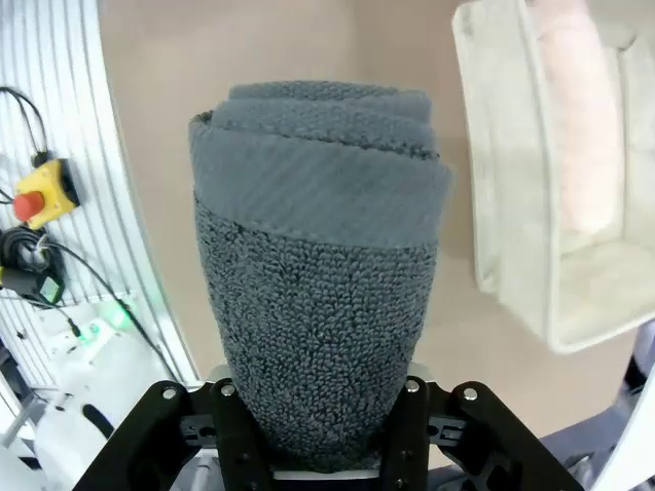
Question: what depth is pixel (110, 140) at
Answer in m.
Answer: Roughly 0.437m from the viewpoint.

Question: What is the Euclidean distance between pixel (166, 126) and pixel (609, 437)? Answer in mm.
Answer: Looks like 3262mm.

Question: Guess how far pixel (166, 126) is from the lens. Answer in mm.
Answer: 303mm from the camera.

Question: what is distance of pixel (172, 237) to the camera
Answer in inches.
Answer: That's 13.3in.

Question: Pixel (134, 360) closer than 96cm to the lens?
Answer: yep

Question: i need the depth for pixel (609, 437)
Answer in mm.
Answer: 2005mm or so.

